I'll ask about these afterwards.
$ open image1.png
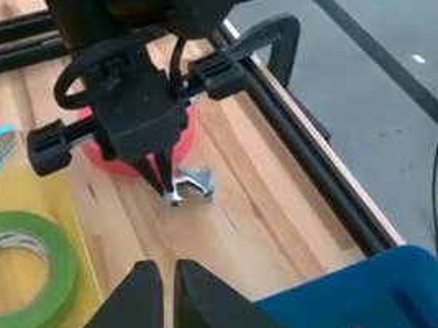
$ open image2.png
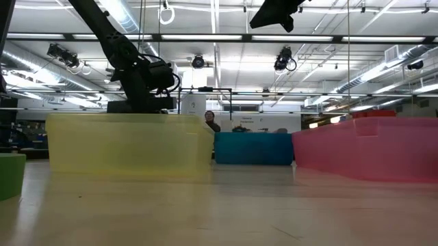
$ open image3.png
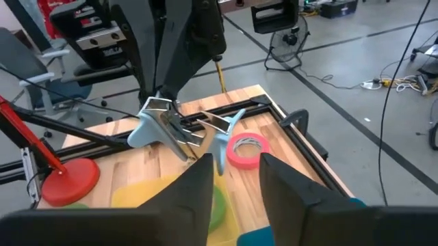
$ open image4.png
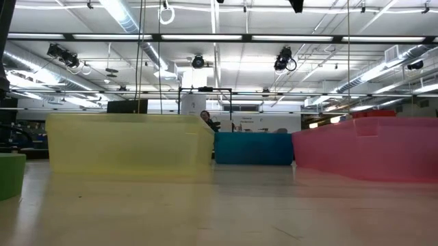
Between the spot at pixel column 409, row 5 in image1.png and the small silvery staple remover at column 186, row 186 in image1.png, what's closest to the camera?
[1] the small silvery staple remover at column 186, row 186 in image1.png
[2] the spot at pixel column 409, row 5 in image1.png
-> 1
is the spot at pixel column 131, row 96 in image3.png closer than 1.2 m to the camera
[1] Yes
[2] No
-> 2
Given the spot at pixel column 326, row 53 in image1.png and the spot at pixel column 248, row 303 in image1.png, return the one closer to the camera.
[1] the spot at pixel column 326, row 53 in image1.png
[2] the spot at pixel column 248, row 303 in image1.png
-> 2
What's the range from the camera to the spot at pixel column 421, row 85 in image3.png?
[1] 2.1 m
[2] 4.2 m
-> 1
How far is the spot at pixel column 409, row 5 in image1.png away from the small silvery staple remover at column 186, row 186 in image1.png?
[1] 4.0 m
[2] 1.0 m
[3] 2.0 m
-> 3
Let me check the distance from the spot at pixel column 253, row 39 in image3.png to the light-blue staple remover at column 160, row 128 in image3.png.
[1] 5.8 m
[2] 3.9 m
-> 2
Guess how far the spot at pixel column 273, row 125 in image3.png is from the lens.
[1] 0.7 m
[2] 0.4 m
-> 1
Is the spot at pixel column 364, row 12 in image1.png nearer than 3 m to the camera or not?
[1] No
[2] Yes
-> 2
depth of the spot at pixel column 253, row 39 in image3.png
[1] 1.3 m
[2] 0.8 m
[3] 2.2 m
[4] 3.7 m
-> 4
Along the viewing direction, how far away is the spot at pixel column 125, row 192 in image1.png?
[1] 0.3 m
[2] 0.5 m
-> 2
